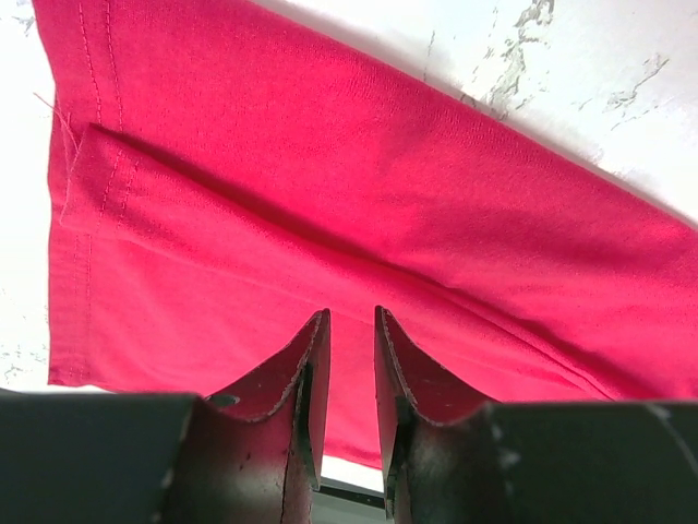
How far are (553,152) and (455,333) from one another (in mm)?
99

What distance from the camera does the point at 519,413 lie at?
0.033 m

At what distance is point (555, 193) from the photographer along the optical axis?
0.529 feet

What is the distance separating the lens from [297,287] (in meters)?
0.206

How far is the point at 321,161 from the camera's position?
0.160 meters

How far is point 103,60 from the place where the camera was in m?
0.136

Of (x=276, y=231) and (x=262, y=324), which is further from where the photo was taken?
(x=262, y=324)

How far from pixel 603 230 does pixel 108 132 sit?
7.63 inches

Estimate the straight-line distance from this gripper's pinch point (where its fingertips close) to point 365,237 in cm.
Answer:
4.7

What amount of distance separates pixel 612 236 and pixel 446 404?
13.8 cm

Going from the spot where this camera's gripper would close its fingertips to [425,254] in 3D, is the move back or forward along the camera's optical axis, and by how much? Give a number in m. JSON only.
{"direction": "forward", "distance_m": 0.039}

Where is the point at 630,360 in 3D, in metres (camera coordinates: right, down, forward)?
(0.151, 0.053, 0.231)

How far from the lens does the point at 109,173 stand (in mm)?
156

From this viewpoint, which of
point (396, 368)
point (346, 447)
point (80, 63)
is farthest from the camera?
point (346, 447)

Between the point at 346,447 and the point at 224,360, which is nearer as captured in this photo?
the point at 224,360

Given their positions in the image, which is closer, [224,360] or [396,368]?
[396,368]

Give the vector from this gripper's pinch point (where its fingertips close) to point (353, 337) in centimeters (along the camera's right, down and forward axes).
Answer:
(0.1, 2.3, 9.3)

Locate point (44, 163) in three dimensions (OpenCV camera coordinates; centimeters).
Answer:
(-12.9, -4.2, 17.5)

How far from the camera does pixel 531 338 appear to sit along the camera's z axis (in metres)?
0.214

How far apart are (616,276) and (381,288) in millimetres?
103

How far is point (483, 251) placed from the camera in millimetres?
184

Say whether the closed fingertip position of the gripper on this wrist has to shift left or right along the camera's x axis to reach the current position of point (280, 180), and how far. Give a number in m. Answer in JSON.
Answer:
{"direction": "left", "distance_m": 0.028}

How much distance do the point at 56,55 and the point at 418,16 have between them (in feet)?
0.380

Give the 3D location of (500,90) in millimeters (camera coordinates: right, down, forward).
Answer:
(48, -58, 142)

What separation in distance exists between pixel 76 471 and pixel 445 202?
15.6cm

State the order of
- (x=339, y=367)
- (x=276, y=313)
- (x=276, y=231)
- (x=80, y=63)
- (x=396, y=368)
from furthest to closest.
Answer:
(x=339, y=367)
(x=276, y=313)
(x=276, y=231)
(x=80, y=63)
(x=396, y=368)

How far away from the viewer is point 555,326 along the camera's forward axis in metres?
0.216
